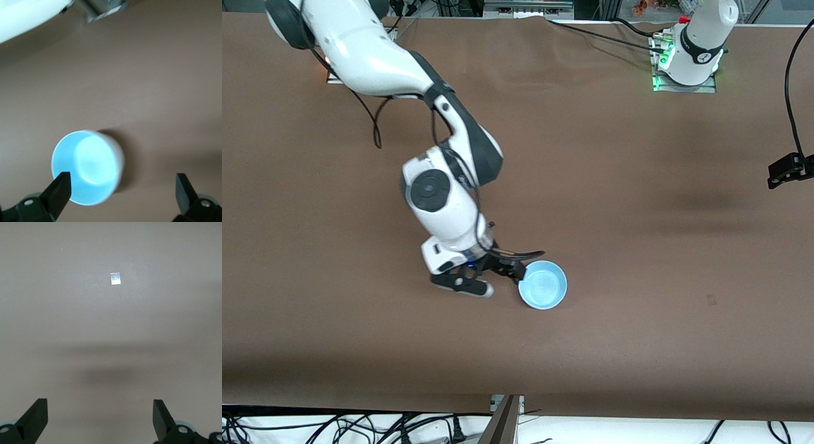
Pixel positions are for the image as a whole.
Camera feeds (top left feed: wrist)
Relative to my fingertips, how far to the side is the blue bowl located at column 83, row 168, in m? Probably 0.090 metres left.
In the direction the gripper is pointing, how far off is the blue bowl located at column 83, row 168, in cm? Close to 17.1 centimetres.
